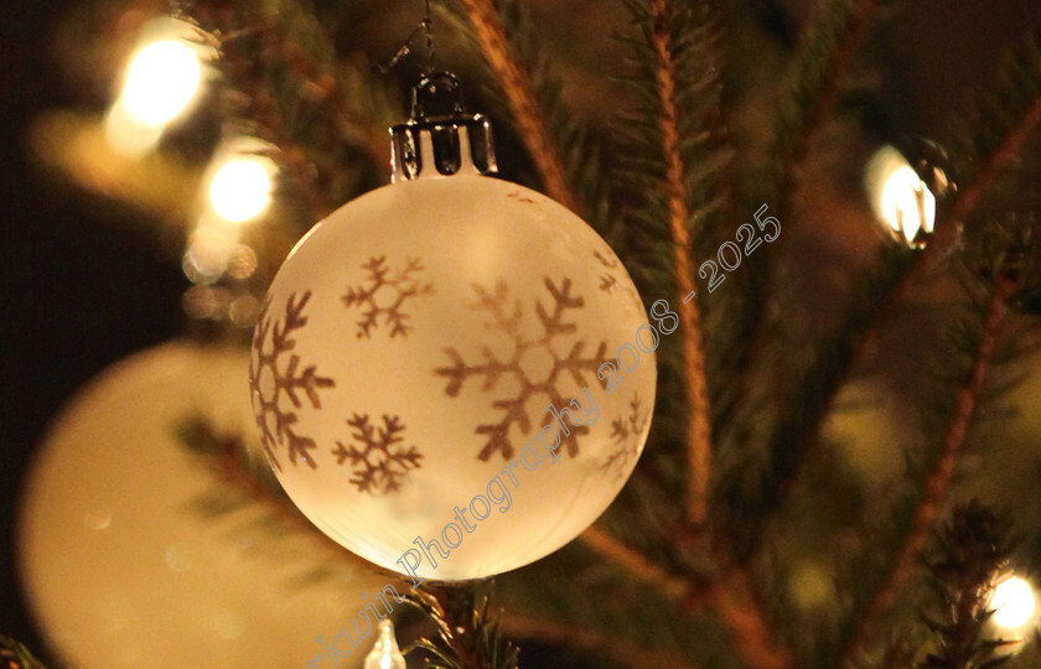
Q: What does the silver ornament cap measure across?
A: 1.6 centimeters
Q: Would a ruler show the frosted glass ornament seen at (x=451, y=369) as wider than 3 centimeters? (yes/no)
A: yes
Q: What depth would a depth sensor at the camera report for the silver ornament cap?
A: 22.6 centimeters
